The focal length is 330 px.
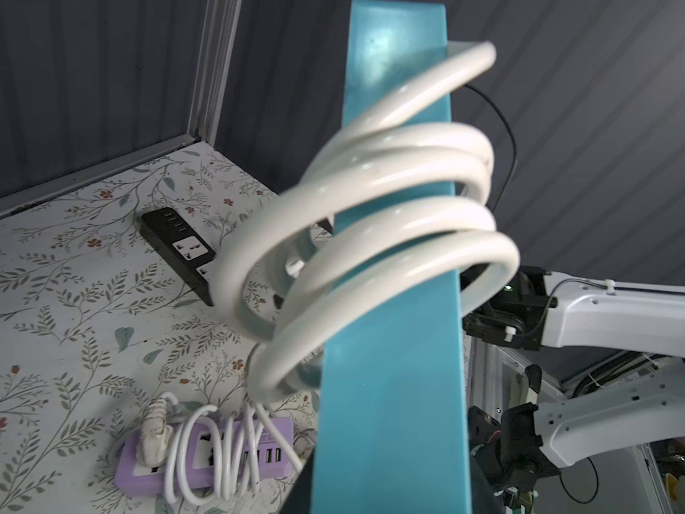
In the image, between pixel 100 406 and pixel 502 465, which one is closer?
pixel 100 406

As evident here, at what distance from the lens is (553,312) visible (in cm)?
29.5

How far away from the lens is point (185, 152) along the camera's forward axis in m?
0.68

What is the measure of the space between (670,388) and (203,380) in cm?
53.8

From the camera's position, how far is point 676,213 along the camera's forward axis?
1.550ft

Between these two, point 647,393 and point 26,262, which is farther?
point 26,262

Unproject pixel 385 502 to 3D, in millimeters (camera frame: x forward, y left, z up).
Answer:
(59, -8, -43)

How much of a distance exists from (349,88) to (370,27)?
0.079 ft

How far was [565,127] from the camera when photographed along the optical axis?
48.3 centimetres

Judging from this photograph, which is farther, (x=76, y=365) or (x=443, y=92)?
(x=76, y=365)

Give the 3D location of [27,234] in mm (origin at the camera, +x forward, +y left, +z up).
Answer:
(465, 386, 25)

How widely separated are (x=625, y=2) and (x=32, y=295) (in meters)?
0.81

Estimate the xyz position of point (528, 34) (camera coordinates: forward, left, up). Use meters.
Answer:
(0.452, -0.272, 0.305)

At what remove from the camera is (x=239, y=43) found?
0.64 m

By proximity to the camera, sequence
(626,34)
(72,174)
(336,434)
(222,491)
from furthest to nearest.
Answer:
(72,174), (626,34), (222,491), (336,434)

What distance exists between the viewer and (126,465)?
0.34 meters

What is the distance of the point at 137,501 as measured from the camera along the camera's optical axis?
34.4 cm

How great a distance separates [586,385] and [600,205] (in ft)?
1.37

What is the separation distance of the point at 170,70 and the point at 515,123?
23.31 inches

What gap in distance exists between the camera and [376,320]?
0.230 ft

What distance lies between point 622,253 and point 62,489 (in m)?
0.82

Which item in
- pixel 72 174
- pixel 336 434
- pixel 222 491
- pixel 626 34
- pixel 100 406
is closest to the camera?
pixel 336 434

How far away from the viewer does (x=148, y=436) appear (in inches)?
13.18
